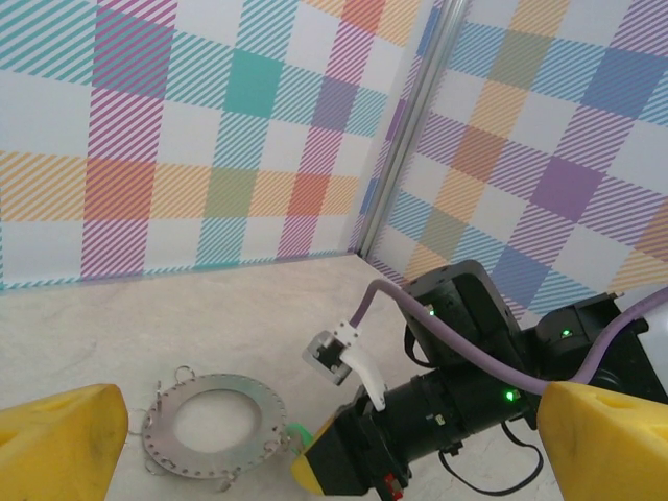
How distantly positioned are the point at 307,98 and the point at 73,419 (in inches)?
27.12

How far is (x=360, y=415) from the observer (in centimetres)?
32.7

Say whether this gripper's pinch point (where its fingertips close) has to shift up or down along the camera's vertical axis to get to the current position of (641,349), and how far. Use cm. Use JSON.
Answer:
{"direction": "down", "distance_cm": 2.4}

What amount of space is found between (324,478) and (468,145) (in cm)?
68.8

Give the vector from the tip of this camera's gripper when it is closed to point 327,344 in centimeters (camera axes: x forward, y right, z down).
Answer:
(23.9, -0.2, 4.0)

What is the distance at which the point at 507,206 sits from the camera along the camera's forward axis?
768 mm

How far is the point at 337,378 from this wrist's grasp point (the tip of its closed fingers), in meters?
0.25

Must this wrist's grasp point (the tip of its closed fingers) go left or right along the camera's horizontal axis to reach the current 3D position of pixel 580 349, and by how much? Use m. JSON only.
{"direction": "right", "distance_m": 0.162}

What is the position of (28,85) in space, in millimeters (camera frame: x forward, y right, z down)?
(446, -329, -183)

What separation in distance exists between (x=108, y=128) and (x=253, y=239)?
0.32 m

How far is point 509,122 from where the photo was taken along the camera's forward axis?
29.67 inches

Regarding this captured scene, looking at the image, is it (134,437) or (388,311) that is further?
(388,311)

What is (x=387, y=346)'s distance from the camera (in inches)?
25.34

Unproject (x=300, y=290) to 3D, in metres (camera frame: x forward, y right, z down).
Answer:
(0.715, -0.049, 0.067)

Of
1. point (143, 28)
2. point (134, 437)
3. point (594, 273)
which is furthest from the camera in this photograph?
point (594, 273)

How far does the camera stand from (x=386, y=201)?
93.8 cm

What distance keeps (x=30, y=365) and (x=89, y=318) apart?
0.297 feet

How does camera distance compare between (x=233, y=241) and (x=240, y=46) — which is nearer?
(x=240, y=46)

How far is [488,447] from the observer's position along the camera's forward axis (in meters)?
0.51

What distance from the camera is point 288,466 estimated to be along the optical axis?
0.40m

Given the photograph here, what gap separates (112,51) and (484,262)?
701 mm

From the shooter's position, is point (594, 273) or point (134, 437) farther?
point (594, 273)

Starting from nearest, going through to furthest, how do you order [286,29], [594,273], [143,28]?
1. [143,28]
2. [286,29]
3. [594,273]

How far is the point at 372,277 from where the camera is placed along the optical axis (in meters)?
0.85

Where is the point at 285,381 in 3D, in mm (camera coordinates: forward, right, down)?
(506, -53, 160)

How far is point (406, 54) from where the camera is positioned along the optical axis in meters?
0.80

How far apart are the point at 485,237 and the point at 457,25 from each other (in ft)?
1.38
